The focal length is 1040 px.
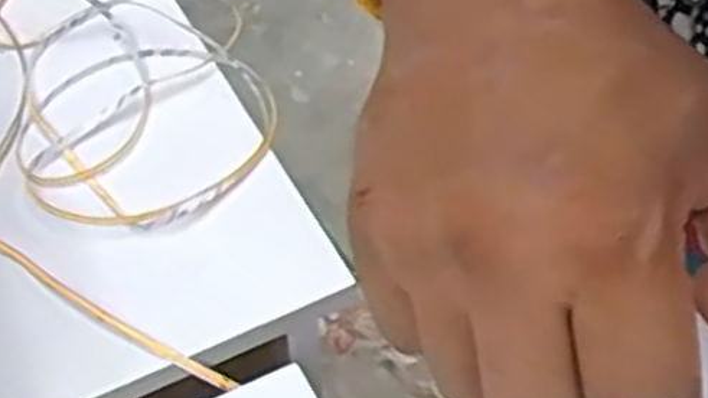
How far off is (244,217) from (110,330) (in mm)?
189

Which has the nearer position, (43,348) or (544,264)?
(544,264)

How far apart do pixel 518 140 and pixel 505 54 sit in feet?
0.088

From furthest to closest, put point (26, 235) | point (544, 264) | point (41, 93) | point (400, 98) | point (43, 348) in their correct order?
point (41, 93) → point (26, 235) → point (43, 348) → point (400, 98) → point (544, 264)

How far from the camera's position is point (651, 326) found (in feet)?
0.762

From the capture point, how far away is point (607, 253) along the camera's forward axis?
230 mm

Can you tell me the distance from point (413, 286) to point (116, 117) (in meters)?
0.634

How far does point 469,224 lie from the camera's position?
0.240 m

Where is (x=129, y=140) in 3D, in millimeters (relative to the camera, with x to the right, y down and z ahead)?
(-185, -48, 846)

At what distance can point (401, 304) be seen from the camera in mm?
278

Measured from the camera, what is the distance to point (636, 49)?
25.6 centimetres

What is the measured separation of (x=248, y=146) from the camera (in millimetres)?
834

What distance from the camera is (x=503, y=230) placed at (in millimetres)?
236

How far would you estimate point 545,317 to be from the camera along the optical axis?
239 mm

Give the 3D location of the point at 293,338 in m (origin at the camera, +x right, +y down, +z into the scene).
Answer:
(-0.044, 0.101, 0.766)

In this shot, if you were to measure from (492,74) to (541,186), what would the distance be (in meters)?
0.036

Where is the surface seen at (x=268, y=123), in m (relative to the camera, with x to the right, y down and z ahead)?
(-0.070, -0.062, 0.857)

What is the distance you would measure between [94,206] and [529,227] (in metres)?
0.611

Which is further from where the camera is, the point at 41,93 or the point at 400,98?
the point at 41,93

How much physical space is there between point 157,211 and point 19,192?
12.6cm

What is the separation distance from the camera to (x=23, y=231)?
805mm

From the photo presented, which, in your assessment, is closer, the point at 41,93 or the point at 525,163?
the point at 525,163

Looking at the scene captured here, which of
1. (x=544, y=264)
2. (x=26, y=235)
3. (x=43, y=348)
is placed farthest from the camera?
(x=26, y=235)
